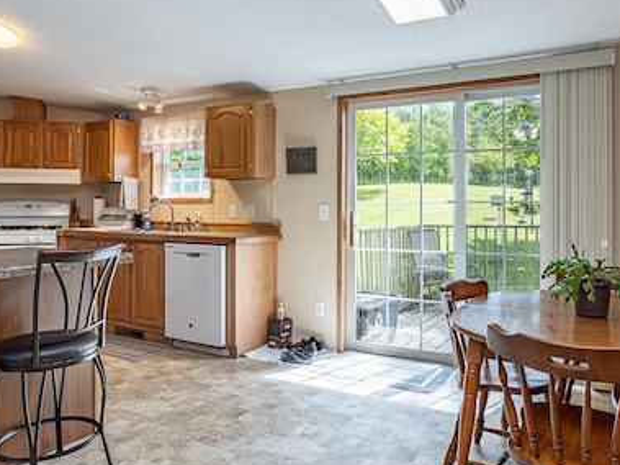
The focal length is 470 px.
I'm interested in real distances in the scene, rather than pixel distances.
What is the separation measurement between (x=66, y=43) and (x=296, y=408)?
3.04 m

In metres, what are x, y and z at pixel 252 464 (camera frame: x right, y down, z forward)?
(-0.26, 1.07, 2.28)

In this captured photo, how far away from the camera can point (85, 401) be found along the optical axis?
2.60 meters

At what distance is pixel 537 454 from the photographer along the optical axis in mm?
1437

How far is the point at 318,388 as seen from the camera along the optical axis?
321 centimetres

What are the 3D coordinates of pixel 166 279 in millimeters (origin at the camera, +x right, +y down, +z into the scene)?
(-1217, 388, 4125)

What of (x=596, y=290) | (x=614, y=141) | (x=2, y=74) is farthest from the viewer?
(x=2, y=74)

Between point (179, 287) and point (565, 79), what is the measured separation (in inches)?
130

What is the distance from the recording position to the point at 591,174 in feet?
9.97

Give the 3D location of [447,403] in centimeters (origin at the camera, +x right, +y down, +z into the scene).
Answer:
(85, 104, 293)

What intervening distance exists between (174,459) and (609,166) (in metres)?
3.06

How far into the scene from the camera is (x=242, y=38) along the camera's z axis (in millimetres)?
3194

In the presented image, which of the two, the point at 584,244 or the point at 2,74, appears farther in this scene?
the point at 2,74

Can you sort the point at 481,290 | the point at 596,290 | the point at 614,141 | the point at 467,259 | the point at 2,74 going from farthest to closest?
the point at 2,74, the point at 467,259, the point at 614,141, the point at 481,290, the point at 596,290

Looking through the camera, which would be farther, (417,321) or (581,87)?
(417,321)

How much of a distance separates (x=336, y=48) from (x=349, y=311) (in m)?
2.16

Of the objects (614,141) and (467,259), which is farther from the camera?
(467,259)

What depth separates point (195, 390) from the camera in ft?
10.5

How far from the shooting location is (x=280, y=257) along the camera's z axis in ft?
14.4

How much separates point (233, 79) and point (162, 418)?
9.02ft

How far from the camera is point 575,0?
243cm

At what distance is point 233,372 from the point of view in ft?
11.6

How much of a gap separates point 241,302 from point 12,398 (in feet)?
6.02
